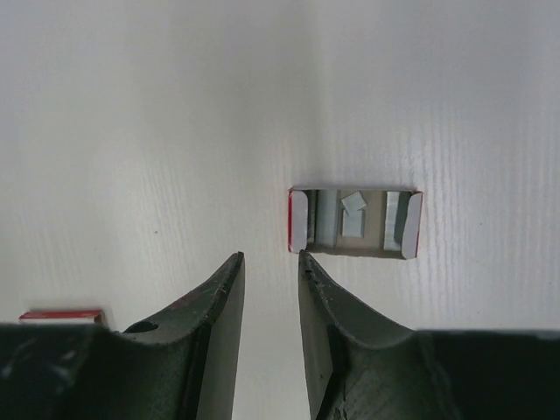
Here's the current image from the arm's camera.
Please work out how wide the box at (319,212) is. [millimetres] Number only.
39

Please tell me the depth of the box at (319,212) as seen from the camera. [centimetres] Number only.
19.8

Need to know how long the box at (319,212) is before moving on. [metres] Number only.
0.073

